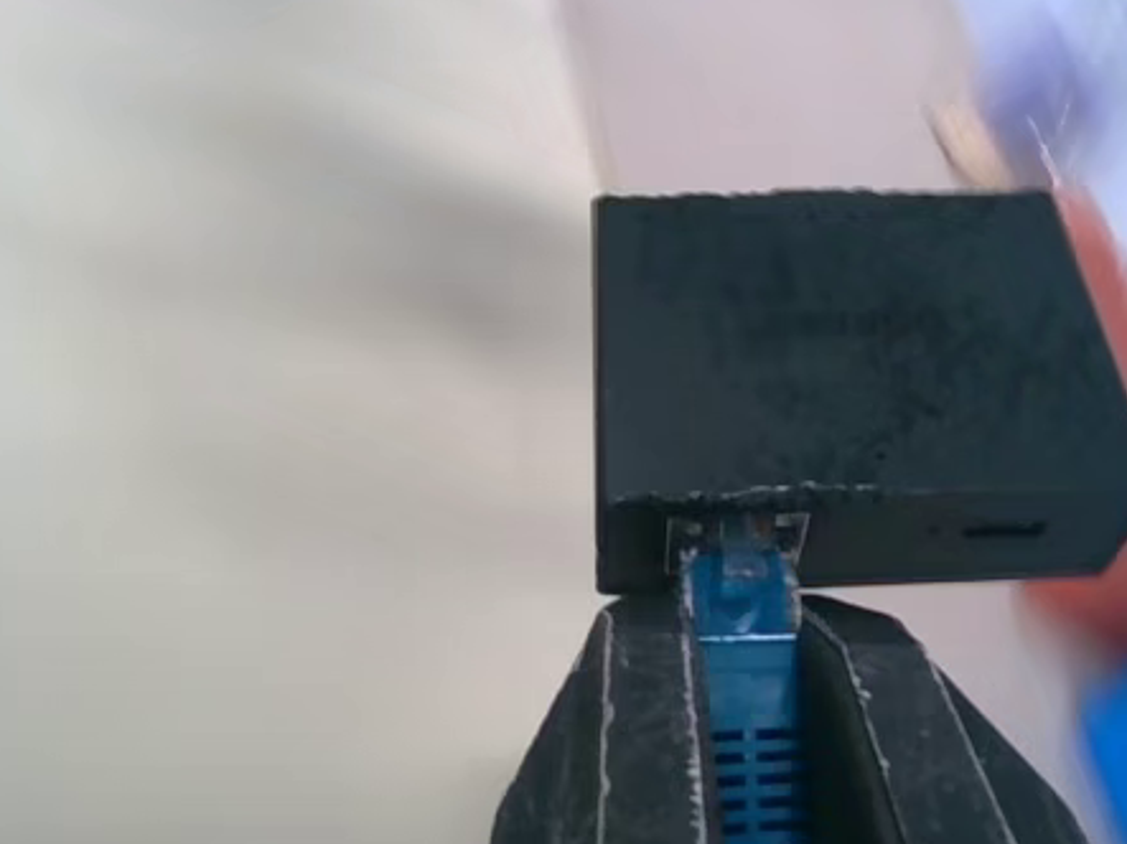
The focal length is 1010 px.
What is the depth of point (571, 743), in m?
0.070
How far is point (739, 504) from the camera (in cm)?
9.1
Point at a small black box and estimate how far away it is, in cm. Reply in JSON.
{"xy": [881, 364], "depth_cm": 9.8}
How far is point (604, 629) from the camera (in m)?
0.087
